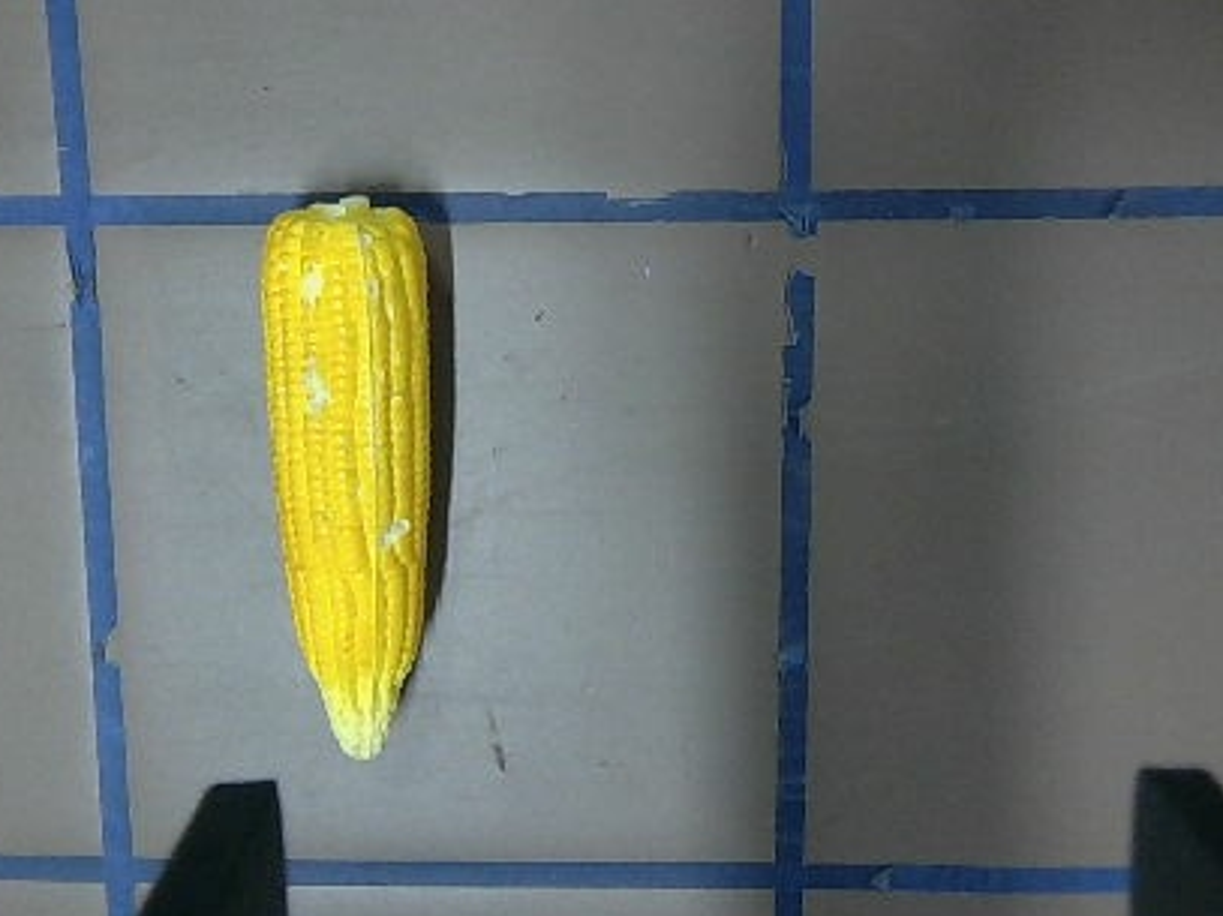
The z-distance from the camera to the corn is 418 mm.
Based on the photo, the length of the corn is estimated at 189 mm.
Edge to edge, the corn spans 48 mm.
